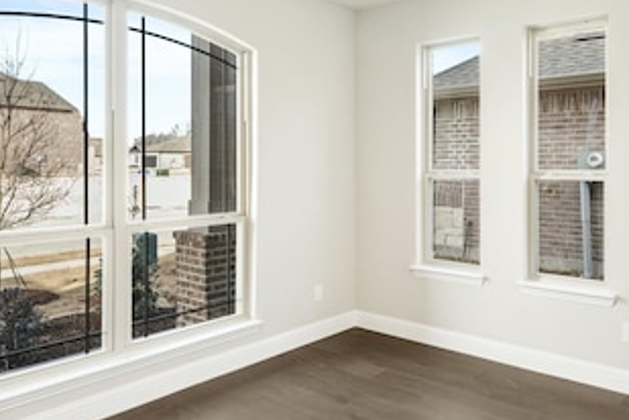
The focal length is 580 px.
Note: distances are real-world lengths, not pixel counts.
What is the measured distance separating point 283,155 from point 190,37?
3.47ft

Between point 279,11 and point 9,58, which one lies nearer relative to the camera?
point 9,58

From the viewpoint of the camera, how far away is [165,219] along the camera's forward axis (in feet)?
12.7

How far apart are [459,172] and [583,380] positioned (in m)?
1.67

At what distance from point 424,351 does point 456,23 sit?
246cm

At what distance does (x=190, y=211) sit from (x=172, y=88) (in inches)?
31.8

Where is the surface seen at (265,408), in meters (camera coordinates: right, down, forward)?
(-0.25, 1.13, 3.52)

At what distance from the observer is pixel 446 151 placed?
4.41 metres

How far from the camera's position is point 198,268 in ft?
13.5

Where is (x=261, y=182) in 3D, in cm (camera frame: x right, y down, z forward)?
(-35, -21, 426)

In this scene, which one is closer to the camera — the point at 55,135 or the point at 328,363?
the point at 55,135

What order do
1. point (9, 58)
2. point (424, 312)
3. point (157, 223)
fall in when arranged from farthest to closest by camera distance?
point (424, 312) > point (157, 223) > point (9, 58)

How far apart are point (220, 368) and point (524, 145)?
253 centimetres

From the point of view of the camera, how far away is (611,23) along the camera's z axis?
329cm

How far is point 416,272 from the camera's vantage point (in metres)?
4.53

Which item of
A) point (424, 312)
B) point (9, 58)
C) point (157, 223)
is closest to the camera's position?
point (9, 58)

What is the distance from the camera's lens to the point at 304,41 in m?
4.47

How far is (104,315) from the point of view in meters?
3.66

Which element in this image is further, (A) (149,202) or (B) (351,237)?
(B) (351,237)

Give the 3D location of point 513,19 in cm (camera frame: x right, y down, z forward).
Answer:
(139, -132, 378)

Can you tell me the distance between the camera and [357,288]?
503 centimetres

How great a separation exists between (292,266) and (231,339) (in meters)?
0.71

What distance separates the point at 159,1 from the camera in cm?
360
